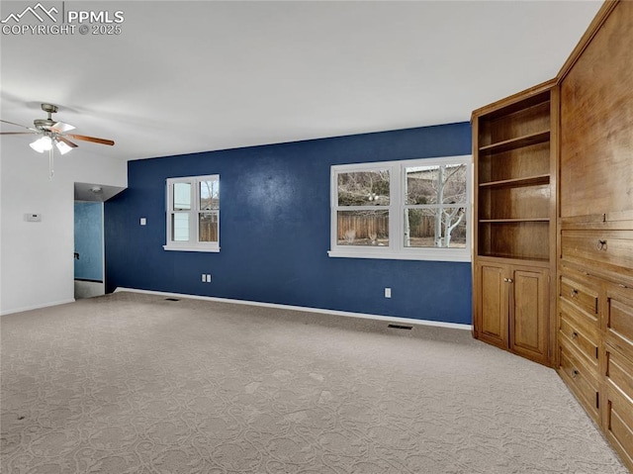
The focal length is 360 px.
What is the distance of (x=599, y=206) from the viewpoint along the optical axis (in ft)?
7.32

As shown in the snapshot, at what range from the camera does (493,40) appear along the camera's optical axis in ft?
8.04

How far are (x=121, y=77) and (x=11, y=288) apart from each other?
3920 millimetres

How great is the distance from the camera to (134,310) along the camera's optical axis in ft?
17.4

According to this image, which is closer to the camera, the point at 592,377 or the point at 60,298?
the point at 592,377

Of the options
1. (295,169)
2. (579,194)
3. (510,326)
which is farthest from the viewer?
(295,169)

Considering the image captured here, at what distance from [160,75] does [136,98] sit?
711 mm

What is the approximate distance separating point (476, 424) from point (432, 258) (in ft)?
8.01

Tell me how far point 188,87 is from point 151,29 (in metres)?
0.99

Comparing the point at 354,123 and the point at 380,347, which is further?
the point at 354,123

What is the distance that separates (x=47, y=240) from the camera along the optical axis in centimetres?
553

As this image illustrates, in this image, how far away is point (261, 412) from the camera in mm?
2400

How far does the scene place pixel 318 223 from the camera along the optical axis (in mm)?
5176

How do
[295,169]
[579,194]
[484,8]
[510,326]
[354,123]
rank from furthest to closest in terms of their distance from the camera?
[295,169]
[354,123]
[510,326]
[579,194]
[484,8]

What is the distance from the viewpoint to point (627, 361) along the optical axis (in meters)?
1.86

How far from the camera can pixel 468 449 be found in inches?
79.3

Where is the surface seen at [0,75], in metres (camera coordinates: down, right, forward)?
(-1.33, -2.60, 2.96)

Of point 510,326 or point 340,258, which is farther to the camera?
point 340,258

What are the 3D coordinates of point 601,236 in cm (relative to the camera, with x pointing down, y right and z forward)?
(-1, 173, 218)

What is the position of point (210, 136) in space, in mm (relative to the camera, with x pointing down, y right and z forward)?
(-1417, -1494, 5062)

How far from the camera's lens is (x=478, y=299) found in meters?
3.87

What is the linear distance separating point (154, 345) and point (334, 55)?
10.6 feet

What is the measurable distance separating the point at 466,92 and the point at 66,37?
3.23 metres
